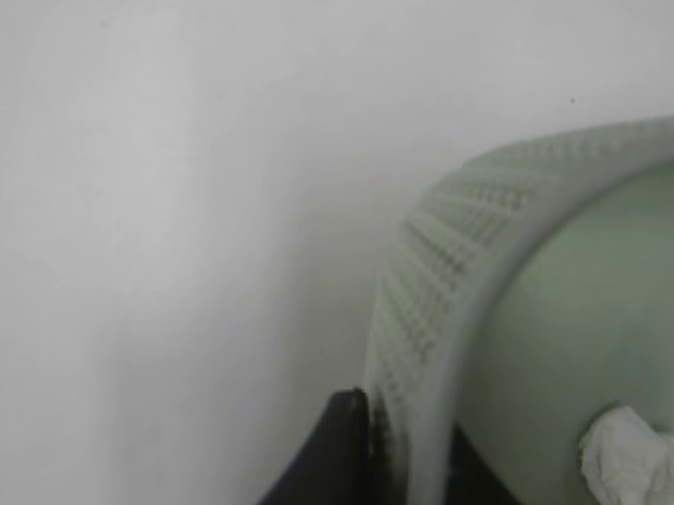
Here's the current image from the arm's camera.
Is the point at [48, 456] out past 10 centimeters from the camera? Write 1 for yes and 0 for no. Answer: 1
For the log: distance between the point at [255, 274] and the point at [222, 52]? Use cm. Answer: 6.5 centimeters
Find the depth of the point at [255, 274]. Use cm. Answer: 21.4 centimeters
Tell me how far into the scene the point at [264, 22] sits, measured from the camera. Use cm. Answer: 20.4 centimeters
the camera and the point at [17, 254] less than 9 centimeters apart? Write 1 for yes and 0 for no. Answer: 0
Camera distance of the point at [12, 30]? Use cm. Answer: 19.2 centimeters
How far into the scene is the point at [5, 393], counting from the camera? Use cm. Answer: 20.6 centimeters
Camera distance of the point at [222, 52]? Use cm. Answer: 20.3 centimeters
